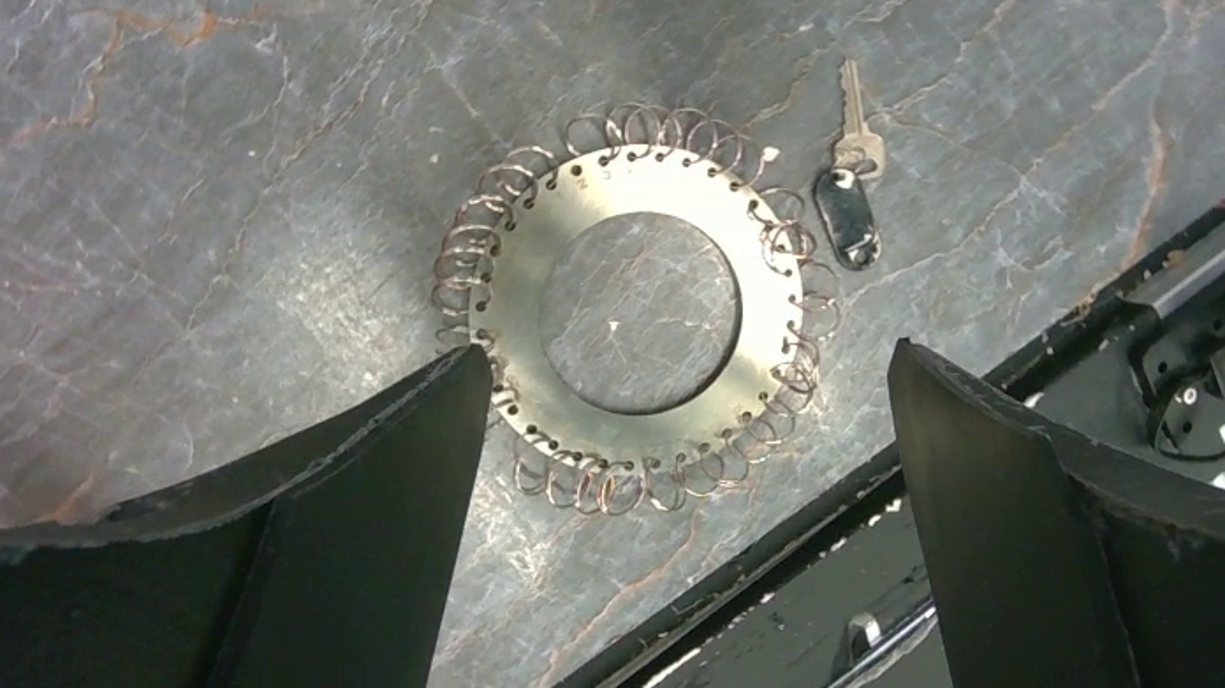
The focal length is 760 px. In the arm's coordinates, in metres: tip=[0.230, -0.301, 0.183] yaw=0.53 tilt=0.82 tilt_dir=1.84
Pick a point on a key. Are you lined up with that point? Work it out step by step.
Key: pixel (859, 157)
Going straight down, the gripper lands at: (581, 278)
Gap right in the image ≈ 0.121 m
Gap up in the image ≈ 0.051 m
Image right, in the arm's axes = (cos(yaw), sin(yaw)) = (cos(0.53), sin(0.53)) = (0.863, 0.506)
Image up, in the arm's axes = (-sin(yaw), cos(yaw)) = (-0.506, 0.863)
Move = gap right × image right + gap up × image up = 0.121 × (0.863, 0.506) + 0.051 × (-0.506, 0.863) = (0.079, 0.105) m
Goal = tip + move = (0.230, -0.301) + (0.079, 0.105) = (0.309, -0.196) m
Length of the move = √(0.079² + 0.105²) = 0.131 m
Lined up (within 0.02 m)? 0.131 ≥ 0.02, so no
